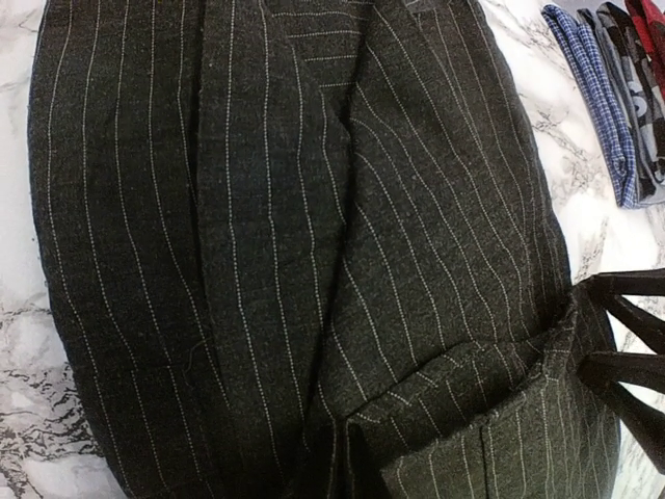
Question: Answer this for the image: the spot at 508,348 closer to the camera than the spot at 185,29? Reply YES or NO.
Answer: NO.

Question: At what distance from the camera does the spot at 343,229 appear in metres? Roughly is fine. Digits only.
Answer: 0.11

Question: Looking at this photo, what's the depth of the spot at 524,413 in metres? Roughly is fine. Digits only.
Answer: 0.11

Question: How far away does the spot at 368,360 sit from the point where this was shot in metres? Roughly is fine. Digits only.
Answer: 0.10

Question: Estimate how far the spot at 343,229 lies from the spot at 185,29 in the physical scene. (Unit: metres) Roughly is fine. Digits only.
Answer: 0.09

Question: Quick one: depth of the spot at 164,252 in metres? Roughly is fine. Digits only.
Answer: 0.09

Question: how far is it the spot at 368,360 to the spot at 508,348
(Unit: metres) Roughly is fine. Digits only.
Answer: 0.06

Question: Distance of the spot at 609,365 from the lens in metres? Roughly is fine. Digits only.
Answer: 0.11

